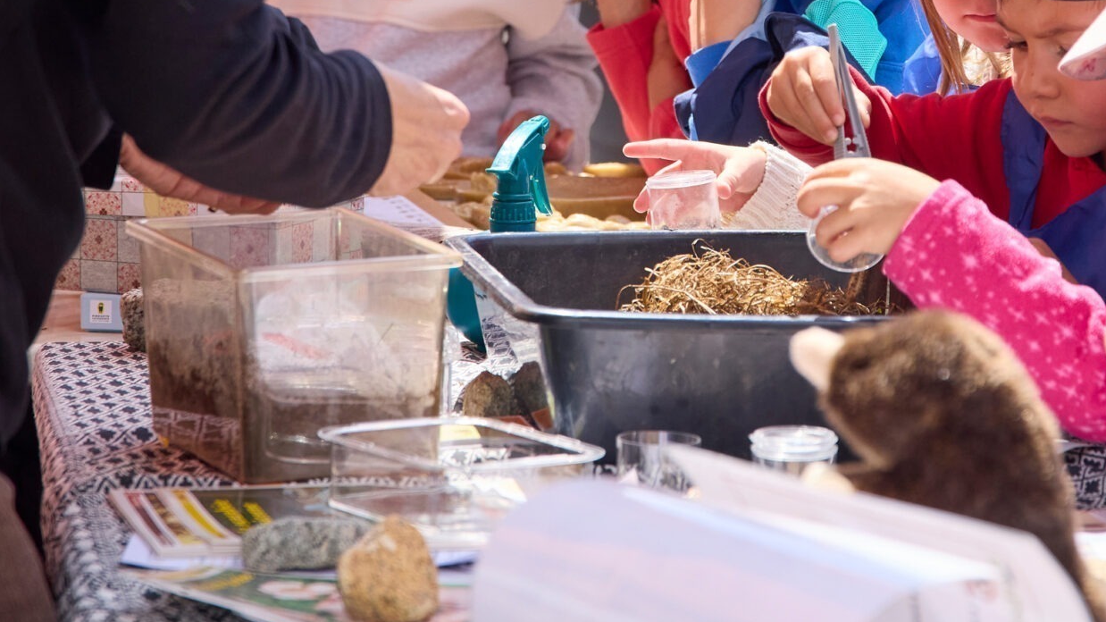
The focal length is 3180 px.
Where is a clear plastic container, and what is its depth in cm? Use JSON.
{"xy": [287, 334], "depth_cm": 251.3}
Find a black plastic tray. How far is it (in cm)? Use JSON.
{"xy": [653, 344], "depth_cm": 245.5}
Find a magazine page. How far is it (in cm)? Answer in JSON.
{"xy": [316, 609], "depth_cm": 220.3}
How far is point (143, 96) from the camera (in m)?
2.340
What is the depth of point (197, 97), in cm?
233.8
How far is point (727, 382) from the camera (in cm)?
246.8
